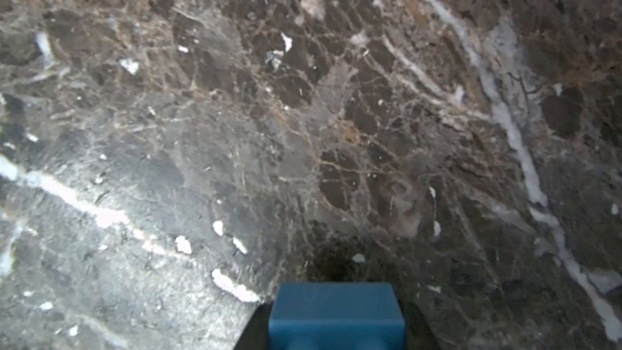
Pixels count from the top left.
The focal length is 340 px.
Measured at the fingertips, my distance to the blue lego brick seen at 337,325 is 1.9 centimetres.
